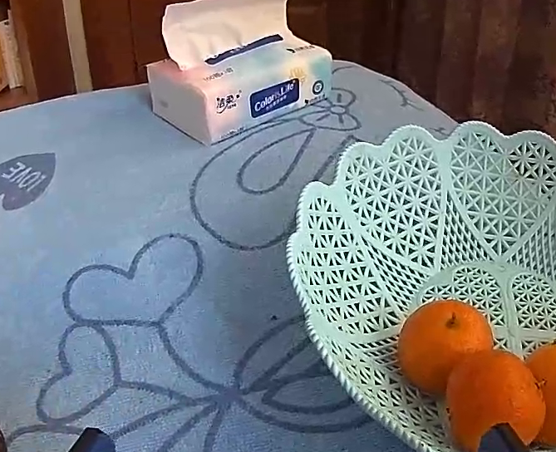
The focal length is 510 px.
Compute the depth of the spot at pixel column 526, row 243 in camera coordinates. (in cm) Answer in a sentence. Seen from the camera, the spot at pixel column 526, row 243 lies at a depth of 26.5 centimetres.
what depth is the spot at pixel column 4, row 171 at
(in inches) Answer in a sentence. The camera sees the spot at pixel column 4, row 171 at a depth of 14.1 inches.
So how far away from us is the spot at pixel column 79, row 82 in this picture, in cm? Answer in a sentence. Seen from the camera, the spot at pixel column 79, row 82 lies at a depth of 124.1 centimetres.
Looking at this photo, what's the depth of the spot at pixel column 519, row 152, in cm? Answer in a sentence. Relative to the camera, the spot at pixel column 519, row 152 sits at a depth of 26.9 centimetres.
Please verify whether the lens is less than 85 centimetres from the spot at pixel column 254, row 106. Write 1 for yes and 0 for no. 1
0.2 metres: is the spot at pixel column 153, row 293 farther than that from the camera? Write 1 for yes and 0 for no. 1
